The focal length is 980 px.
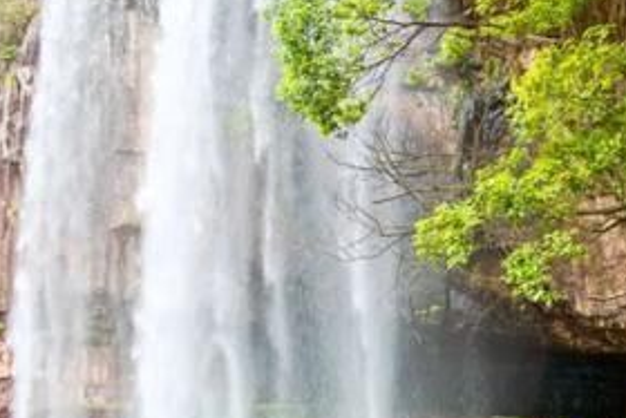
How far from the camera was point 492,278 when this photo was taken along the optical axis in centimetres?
1755

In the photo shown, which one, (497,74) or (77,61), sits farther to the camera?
(77,61)

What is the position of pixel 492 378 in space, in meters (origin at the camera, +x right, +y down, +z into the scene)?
(3.87, 3.63, 20.92)

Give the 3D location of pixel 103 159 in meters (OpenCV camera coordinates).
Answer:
(-4.63, -1.11, 22.42)

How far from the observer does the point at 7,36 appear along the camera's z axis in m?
24.8

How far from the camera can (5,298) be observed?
23.9 meters

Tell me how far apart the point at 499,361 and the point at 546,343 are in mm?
1720

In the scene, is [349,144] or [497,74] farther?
[349,144]

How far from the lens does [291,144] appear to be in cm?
1944

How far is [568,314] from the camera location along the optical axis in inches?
652

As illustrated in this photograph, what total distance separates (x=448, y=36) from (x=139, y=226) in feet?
44.3

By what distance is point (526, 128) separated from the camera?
8.71 meters

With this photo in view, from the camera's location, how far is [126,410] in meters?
21.1

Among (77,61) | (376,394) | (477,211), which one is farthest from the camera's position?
(77,61)

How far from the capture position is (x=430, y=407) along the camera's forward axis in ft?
64.2

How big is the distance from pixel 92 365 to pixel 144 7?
803cm

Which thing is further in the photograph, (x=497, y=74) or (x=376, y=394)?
(x=376, y=394)

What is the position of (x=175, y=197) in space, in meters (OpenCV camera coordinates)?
(-2.85, -0.24, 20.92)

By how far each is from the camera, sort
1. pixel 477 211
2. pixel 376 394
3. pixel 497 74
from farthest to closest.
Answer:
pixel 376 394 > pixel 497 74 > pixel 477 211

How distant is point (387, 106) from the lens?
60.4ft

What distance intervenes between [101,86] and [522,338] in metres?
10.9

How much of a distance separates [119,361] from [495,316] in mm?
8345

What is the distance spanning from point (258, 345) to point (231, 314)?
0.83 m
